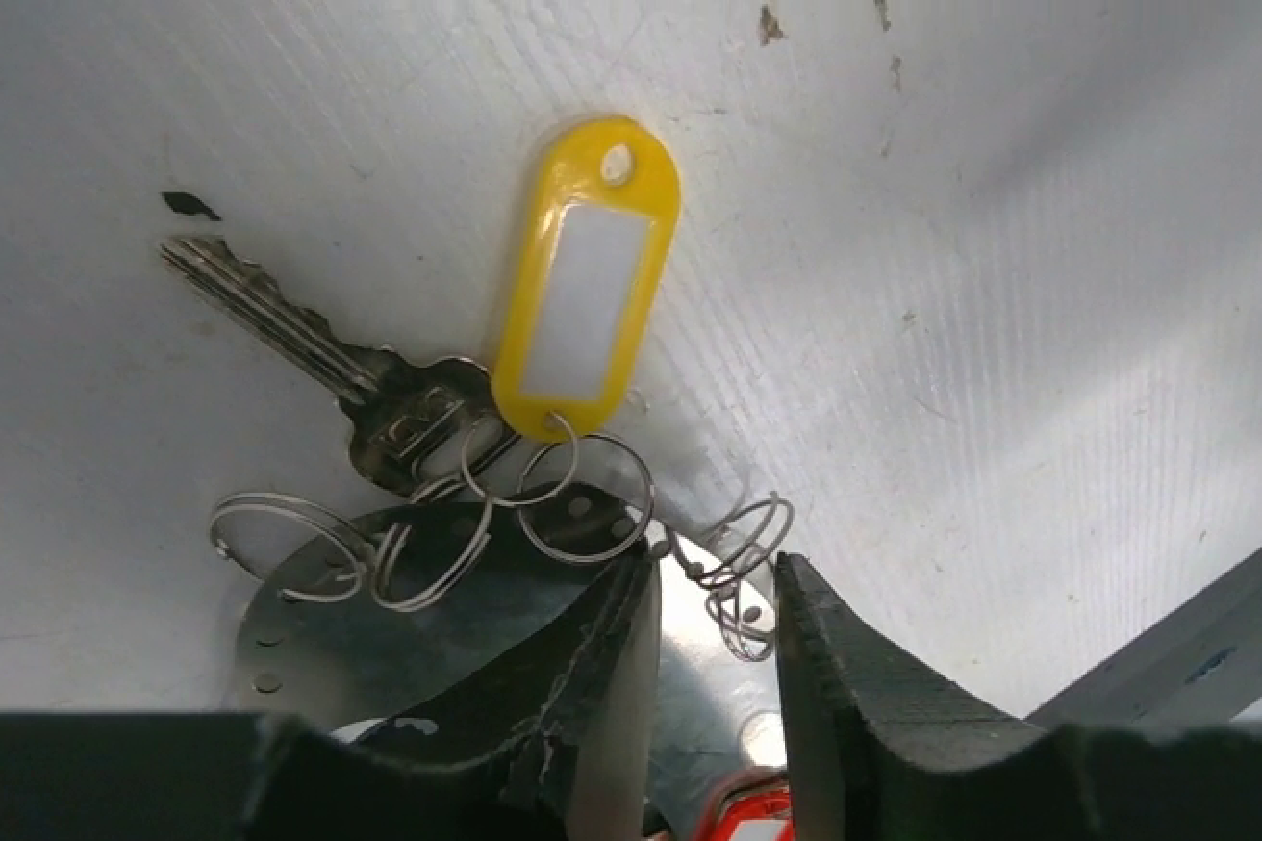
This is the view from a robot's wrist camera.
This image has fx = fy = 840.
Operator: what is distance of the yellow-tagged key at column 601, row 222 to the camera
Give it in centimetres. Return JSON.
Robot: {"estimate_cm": 11.5}
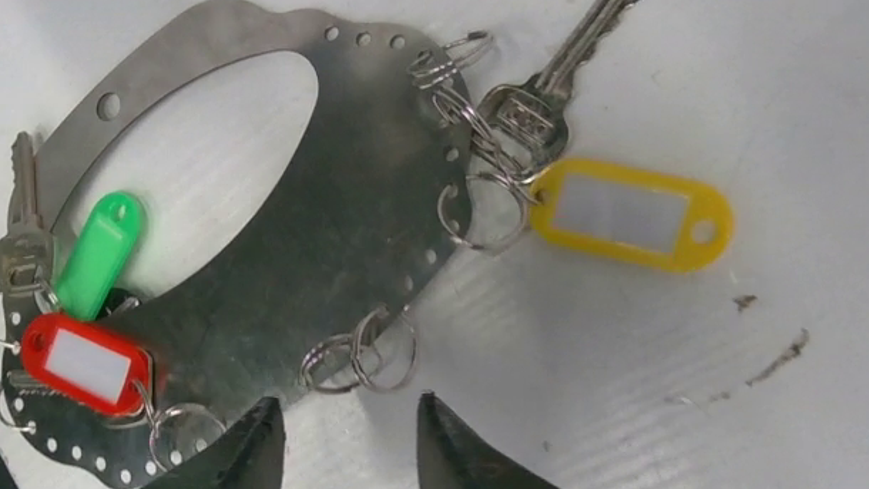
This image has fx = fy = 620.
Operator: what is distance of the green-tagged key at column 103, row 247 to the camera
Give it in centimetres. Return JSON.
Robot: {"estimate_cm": 19.2}
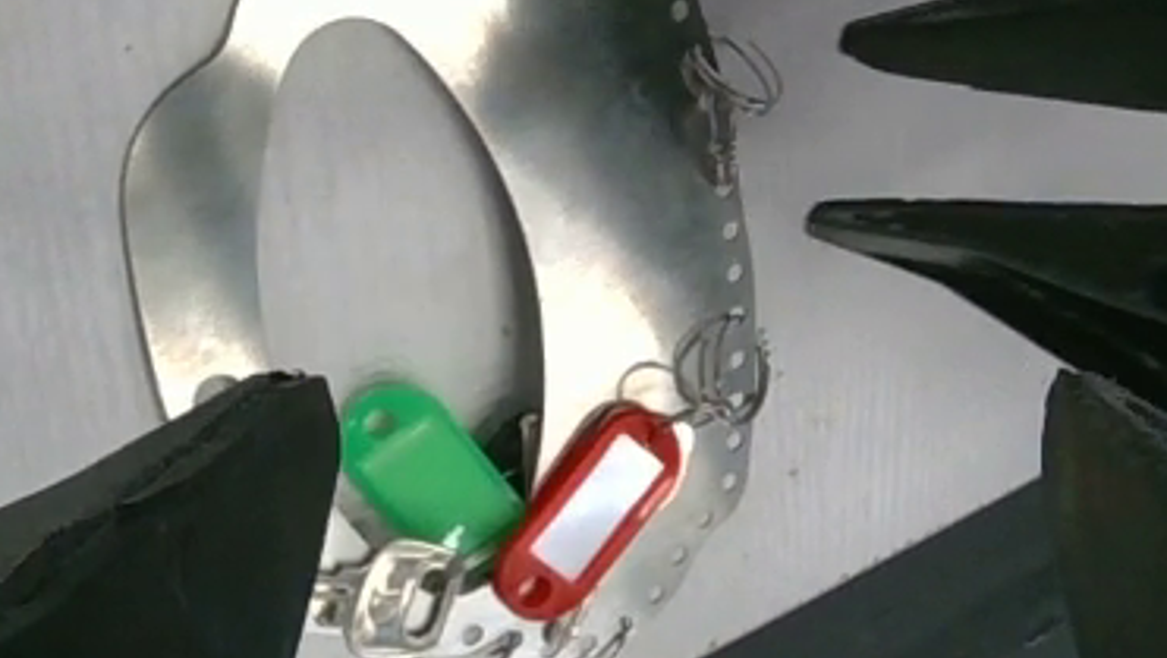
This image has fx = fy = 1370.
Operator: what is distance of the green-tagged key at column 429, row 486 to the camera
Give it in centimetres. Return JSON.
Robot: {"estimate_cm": 26.0}
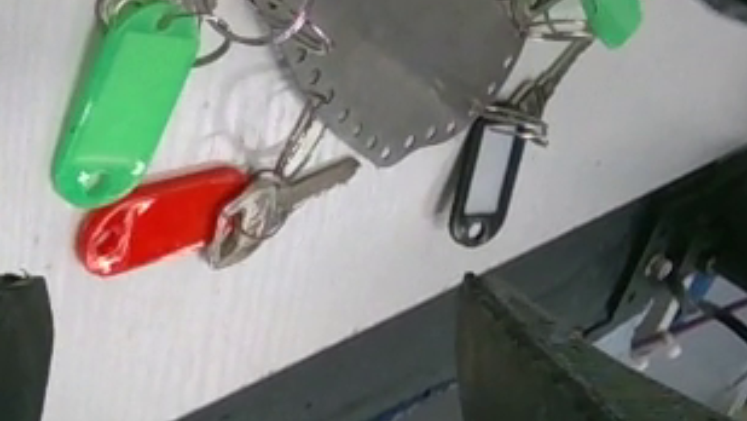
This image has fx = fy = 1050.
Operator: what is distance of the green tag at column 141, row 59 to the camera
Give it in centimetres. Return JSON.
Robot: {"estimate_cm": 21.0}
